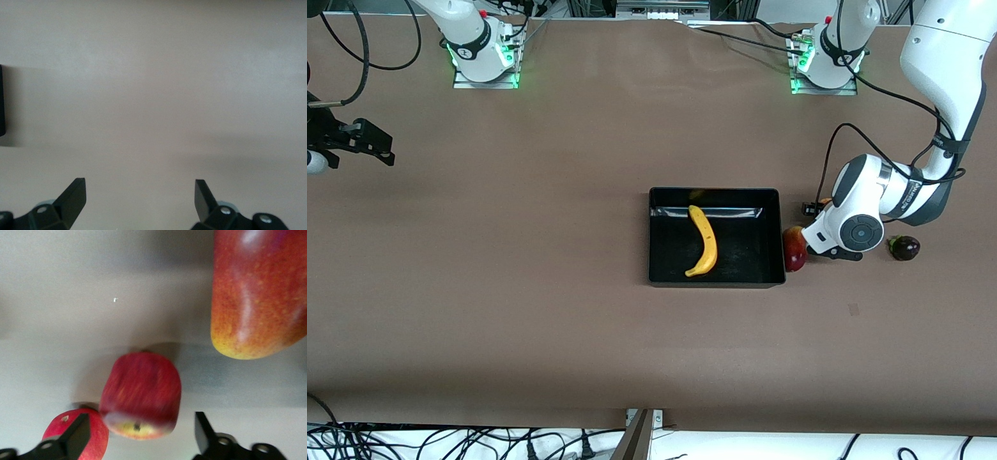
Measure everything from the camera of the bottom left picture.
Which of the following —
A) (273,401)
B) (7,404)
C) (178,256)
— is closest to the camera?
(178,256)

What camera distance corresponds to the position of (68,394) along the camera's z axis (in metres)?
0.237

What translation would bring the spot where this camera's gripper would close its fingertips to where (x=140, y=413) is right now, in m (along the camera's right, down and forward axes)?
(0.000, -0.018, -0.039)

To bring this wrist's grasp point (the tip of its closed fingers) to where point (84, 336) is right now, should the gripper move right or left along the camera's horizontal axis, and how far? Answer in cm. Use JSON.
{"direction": "left", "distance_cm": 5.6}

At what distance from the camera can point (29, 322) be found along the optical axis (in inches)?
6.87

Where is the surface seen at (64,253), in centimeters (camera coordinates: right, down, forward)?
(-6.5, -6.7, 13.2)

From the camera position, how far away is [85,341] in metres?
0.179

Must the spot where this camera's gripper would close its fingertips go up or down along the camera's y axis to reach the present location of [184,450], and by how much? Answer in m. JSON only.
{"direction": "down", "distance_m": 0.097}

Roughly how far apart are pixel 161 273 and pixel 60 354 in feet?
0.447

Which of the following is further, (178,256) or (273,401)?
(273,401)

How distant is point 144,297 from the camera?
0.144 meters

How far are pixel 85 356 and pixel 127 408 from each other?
91 millimetres

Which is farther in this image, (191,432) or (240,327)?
(191,432)

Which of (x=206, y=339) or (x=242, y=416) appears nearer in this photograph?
(x=206, y=339)

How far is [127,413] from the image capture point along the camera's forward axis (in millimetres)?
126

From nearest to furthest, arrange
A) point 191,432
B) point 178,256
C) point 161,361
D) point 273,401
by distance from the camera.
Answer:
1. point 178,256
2. point 161,361
3. point 273,401
4. point 191,432

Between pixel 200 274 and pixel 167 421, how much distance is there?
10.4cm

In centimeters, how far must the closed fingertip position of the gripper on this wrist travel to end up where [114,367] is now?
5.4

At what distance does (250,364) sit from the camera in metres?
0.167

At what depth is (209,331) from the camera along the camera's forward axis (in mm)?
153

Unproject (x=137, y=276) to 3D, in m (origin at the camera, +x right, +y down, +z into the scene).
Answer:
(-0.013, -0.051, 0.135)

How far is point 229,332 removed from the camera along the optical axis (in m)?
0.104

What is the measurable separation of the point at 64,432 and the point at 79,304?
0.322ft

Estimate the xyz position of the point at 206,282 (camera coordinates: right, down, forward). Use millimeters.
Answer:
(36, -46, 130)

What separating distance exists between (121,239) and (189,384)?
0.144 m

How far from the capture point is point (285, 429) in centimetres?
21.6

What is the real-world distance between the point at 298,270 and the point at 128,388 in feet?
0.355
